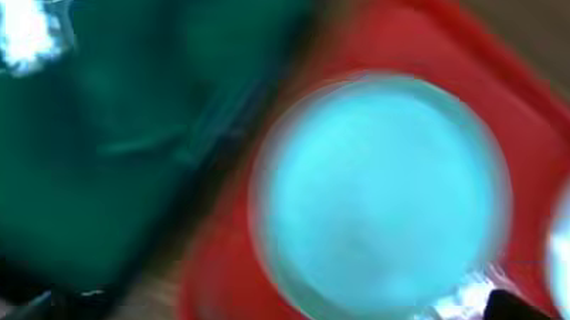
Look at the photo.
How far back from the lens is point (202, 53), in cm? Depth: 31.1cm.
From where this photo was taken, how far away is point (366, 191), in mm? Maybe 349mm.
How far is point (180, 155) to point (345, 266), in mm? Just about 147mm.
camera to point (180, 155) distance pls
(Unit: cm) It's roughly 31.0cm from the lens.
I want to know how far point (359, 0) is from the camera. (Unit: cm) I'd say 34.3cm.
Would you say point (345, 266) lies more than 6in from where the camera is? Yes
